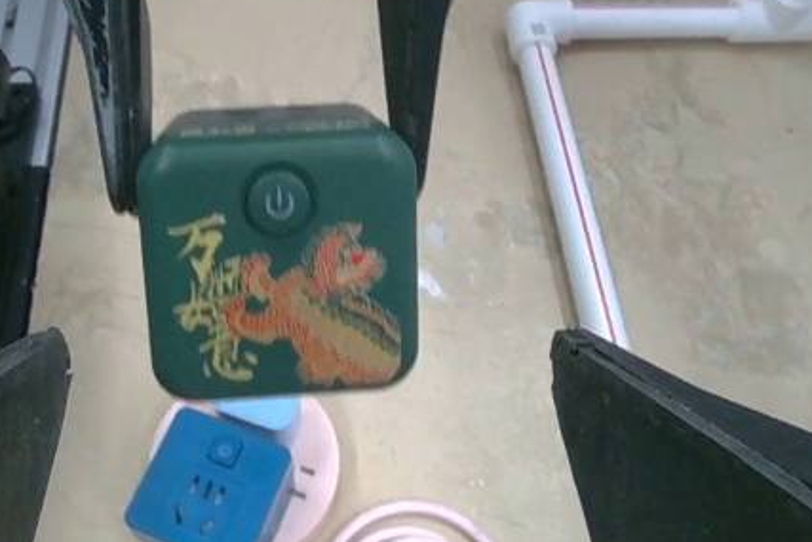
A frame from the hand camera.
Pulled directly away from the camera, would the plug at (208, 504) lead the way ahead of the green cube at (274, 185)? yes
With pixel x growing to the right, is the gripper's x-coordinate larger or smaller than the plug's in the camera image? larger
If the robot turns its camera a little to the right, does the plug move toward the middle of the view? no
If I tell someone to run a cable straight from the camera to one object, which needs less cable, the green cube at (274, 185) or the plug? the green cube
